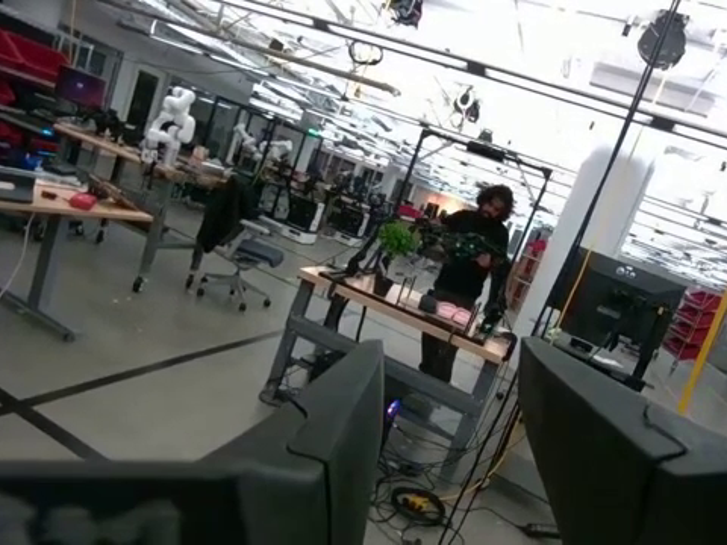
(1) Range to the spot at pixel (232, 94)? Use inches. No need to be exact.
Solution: 225
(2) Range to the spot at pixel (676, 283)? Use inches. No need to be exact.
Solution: 95
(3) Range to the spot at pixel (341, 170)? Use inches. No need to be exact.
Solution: 222
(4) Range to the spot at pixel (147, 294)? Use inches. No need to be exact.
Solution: 152
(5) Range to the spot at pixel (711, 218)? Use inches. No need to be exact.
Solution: 177
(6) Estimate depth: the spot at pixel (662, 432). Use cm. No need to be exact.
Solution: 6
